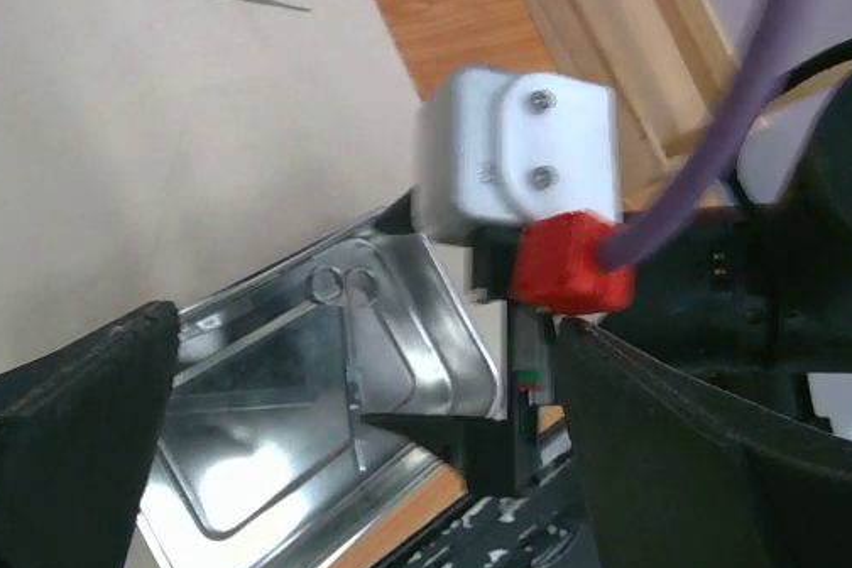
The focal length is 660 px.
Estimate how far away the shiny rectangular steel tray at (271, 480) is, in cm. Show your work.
True size: about 16.5 cm
Edges: (196, 305), (384, 514)
Apparent size = sqrt((384 - 196)^2 + (514 - 305)^2) = 281 px
Distance = focal length * true size / apparent size = 660 * 16.5 / 281 = 38.8 cm
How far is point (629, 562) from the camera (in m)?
0.104
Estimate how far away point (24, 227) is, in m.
0.358
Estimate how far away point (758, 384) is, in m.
0.467
